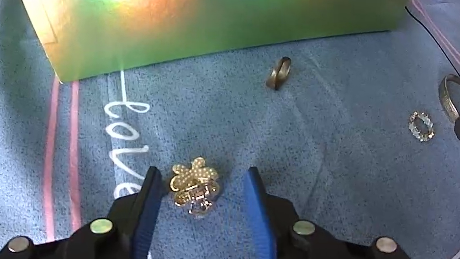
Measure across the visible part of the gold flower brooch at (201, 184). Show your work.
True span ≈ 2.2 cm
Opposite edges: (172, 193), (218, 180)
Apparent span = √((218 - 172)² + (193 - 180)²) = 48 px
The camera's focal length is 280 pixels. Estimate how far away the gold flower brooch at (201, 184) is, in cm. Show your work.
Depth = focal length × true span / apparent span = 280 × 2.2 / 48 = 12.8 cm
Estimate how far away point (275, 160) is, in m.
0.136
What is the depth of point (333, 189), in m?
0.125
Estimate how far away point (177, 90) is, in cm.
16.1
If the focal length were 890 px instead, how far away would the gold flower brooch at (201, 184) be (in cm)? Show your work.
Depth = focal length × true span / apparent span = 890 × 2.2 / 48 = 40.8 cm
